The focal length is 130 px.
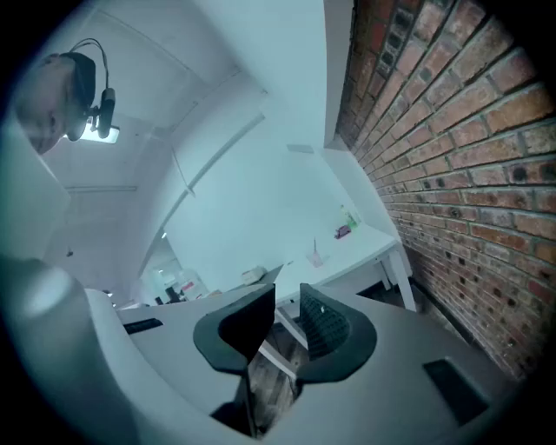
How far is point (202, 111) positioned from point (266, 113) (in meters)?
0.961

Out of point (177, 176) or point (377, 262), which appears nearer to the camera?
point (377, 262)

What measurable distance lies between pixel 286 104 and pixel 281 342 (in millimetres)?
2263

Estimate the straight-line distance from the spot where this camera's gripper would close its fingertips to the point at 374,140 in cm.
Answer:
73.2

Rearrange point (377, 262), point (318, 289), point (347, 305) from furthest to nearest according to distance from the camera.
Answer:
point (377, 262) → point (318, 289) → point (347, 305)

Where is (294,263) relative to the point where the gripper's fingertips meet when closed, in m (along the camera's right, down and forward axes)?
(0.107, 0.289, 0.911)

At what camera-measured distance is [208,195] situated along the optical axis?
52.82 inches

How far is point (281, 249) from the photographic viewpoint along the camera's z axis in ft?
3.922

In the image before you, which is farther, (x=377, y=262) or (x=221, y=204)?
(x=221, y=204)

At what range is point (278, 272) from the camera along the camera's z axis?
104.9 cm

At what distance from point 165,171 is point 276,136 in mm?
1678

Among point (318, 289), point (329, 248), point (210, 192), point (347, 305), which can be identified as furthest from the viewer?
point (210, 192)

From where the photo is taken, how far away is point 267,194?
1.172 meters

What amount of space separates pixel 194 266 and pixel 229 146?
1.590 metres

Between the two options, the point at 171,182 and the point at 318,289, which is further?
the point at 171,182

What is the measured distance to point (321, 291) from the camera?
8.8cm

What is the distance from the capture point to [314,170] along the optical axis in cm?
104.1

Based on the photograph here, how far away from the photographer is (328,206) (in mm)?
1048

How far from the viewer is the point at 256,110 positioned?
40.51 inches

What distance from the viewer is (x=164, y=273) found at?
1924mm

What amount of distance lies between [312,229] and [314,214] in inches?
5.34

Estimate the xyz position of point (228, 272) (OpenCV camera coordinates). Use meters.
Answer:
(-0.619, 0.592, 1.389)

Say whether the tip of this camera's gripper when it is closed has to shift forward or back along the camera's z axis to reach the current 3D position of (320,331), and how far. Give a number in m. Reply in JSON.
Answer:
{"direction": "back", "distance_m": 0.036}

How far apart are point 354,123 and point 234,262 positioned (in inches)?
60.98

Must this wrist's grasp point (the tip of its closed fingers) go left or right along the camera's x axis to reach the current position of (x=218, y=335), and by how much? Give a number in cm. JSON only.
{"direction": "left", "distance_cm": 2.1}

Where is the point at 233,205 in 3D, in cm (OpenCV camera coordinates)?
(-50.0, -16.0, 127.2)

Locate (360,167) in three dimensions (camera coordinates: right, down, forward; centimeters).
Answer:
(55.5, -38.2, 80.6)
